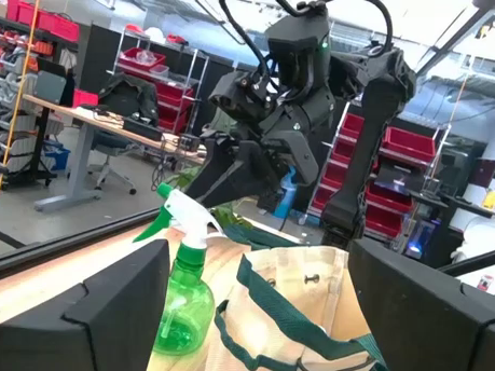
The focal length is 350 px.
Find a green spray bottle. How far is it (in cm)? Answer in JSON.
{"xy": [190, 303], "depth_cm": 36.8}
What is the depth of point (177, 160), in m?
2.507
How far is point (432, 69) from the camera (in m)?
4.122
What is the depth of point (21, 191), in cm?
285.8
